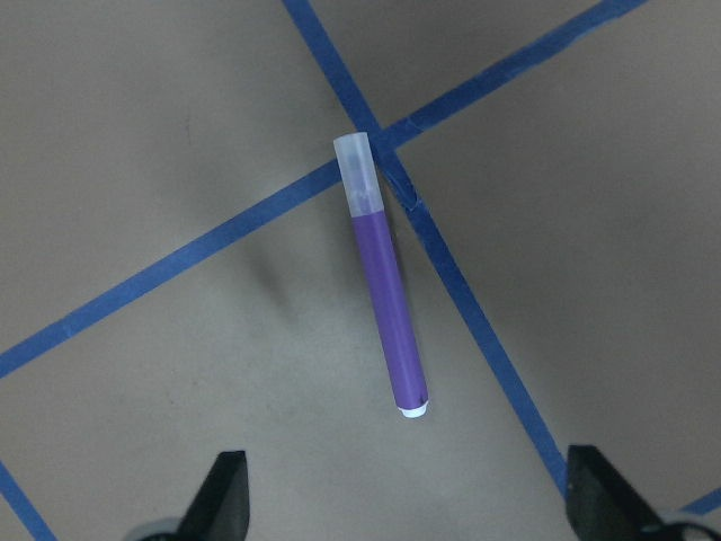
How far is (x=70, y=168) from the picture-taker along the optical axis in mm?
237

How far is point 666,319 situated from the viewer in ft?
0.823

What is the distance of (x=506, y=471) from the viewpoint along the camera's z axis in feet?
0.856

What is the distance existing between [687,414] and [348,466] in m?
0.170

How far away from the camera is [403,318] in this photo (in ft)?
0.790

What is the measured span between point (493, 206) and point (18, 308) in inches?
8.97

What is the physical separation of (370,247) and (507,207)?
67mm

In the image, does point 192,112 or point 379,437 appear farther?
point 379,437

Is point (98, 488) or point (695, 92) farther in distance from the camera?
point (98, 488)

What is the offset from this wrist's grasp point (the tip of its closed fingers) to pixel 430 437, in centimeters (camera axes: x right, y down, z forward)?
(2.1, 2.4, 9.8)

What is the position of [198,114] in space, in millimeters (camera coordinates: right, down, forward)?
(-74, -71, 235)

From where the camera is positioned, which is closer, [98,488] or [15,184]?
[15,184]

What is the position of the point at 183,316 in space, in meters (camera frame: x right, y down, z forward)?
(-0.085, 0.021, 0.248)

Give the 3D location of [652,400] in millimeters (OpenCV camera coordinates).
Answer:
(142, 63, 257)

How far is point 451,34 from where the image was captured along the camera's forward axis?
9.10 inches

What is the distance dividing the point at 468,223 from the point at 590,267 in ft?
0.204

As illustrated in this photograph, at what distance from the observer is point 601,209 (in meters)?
0.243

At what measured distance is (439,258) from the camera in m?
0.245

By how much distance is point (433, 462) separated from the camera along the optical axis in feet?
0.853

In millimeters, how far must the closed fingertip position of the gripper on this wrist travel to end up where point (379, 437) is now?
101

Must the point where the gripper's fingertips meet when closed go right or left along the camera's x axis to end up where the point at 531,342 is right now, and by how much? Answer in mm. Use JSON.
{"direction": "right", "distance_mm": 68}

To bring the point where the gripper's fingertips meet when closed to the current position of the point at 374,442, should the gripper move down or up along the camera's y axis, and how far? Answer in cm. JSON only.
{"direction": "down", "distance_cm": 2.6}

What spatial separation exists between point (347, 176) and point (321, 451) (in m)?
0.135

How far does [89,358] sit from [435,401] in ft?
0.550

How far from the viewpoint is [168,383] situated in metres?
0.252
